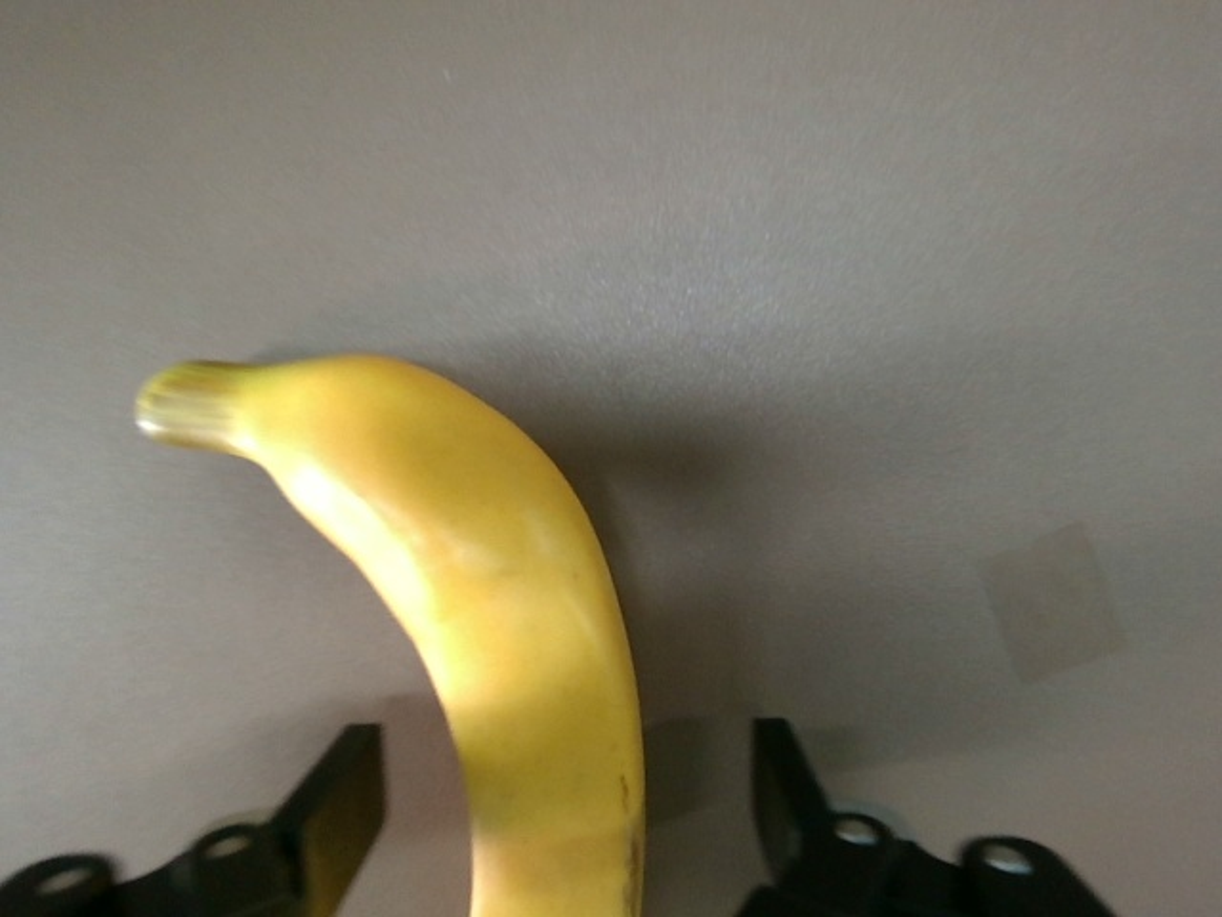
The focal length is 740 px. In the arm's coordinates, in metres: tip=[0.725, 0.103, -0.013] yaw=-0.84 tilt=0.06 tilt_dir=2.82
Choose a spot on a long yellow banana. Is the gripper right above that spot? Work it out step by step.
Long yellow banana: at (451, 511)
Going straight down, the gripper lands at: (570, 746)
Error right in the picture ≈ -0.015 m
Error up in the picture ≈ 0.060 m
Picture right, in the arm's axes = (cos(yaw), sin(yaw)) = (cos(-0.84), sin(-0.84)) = (0.667, -0.745)
Picture up, in the arm's axes = (-sin(yaw), cos(yaw)) = (0.745, 0.667)
Move = error right × picture right + error up × picture up = -0.015 × (0.667, -0.745) + 0.060 × (0.745, 0.667) = (0.035, 0.051) m
New position = tip + move = (0.725, 0.103) + (0.035, 0.051) = (0.760, 0.154) m
Distance to move = √(0.035² + 0.051²) = 0.062 m
Lined up (within 0.02 m)? 0.062 ≥ 0.02, so no
